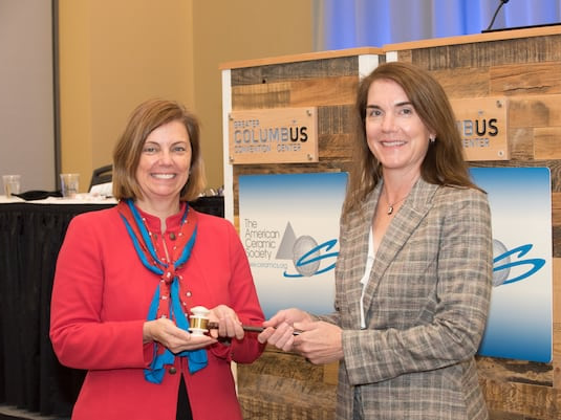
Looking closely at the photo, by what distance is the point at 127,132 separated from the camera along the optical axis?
7.06ft

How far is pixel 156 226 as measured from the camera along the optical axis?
2.17m

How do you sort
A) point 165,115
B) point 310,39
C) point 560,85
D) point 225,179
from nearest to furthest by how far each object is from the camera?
point 165,115 → point 560,85 → point 225,179 → point 310,39

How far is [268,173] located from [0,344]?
1988 millimetres

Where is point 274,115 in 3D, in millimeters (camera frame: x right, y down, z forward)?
(-23, -348, 3131)

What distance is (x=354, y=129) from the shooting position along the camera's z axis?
2.10 m

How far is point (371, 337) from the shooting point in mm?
1792

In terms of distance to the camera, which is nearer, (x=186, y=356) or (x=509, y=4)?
(x=186, y=356)

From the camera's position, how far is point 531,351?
262 cm

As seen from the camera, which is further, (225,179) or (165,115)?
(225,179)

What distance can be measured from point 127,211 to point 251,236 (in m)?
1.09

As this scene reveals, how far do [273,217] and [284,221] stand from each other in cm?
5

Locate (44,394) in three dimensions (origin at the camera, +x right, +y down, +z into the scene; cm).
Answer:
(-116, 91, 419)

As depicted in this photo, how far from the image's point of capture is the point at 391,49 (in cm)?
289

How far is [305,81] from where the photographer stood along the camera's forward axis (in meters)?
3.09

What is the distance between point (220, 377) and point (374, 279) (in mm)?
520

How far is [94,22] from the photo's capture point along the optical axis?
21.3 ft

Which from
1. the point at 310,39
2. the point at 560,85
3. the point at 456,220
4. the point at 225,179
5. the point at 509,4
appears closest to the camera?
the point at 456,220

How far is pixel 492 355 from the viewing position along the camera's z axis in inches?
106

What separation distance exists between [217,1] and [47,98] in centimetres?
158

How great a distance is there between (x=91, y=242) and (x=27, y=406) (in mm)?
2586

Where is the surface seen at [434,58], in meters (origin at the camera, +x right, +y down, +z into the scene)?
(0.51, -0.50, 2.78)

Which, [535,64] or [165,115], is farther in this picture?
[535,64]
